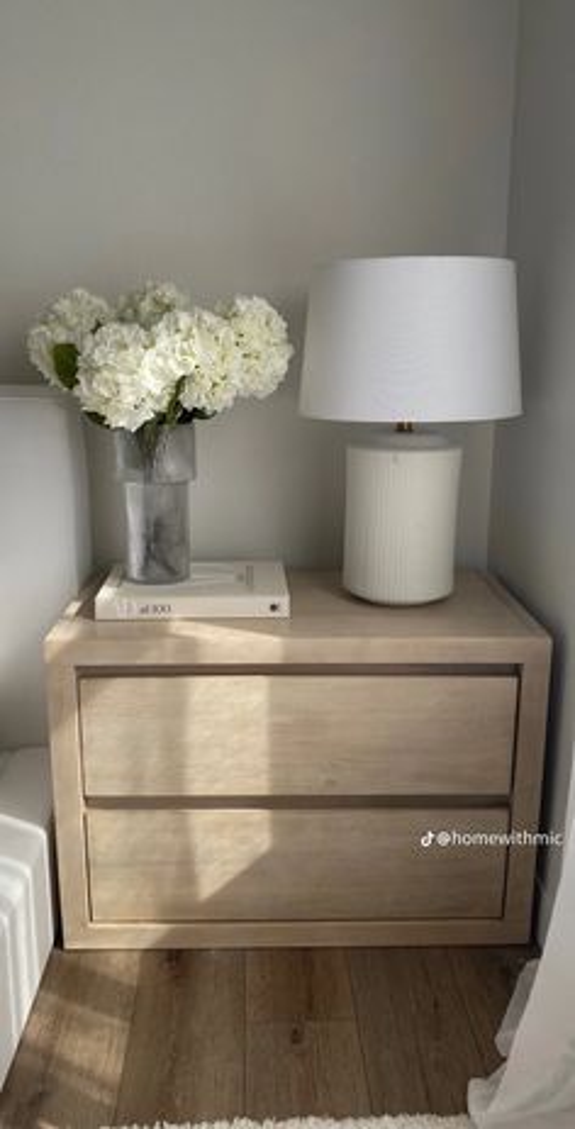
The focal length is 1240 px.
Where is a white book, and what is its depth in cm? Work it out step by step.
Location: (201, 593)
Endpoints: (96, 601), (286, 588)
Span in pixels = sqrt((286 - 96)**2 + (601 - 588)**2) = 190 px
Actual span ~ 27.5 cm
Distance = focal length * actual span / span in pixels = 1240 * 27.5 / 190 = 179.5 cm
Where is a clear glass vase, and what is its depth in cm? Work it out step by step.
Location: (157, 501)
Endpoints: (157, 430), (157, 584)
Span in pixels = 584 - 430 = 154 px
Actual span ~ 22.7 cm
Distance = focal length * actual span / span in pixels = 1240 * 22.7 / 154 = 182.8 cm
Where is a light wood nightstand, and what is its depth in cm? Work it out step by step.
Location: (300, 774)
Endpoints: (57, 793), (539, 749)
Span in pixels = sqrt((539 - 57)**2 + (793 - 749)**2) = 484 px
Actual span ~ 69.1 cm
Distance = focal length * actual span / span in pixels = 1240 * 69.1 / 484 = 177.0 cm
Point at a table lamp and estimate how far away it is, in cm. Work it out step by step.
Location: (408, 384)
Endpoints: (391, 603), (420, 257)
Span in pixels = sqrt((420 - 391)**2 + (603 - 257)**2) = 347 px
Actual span ~ 47.2 cm
Distance = focal length * actual span / span in pixels = 1240 * 47.2 / 347 = 168.7 cm
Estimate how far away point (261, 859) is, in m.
1.79
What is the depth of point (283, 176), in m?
1.95
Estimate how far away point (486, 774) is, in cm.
176.7
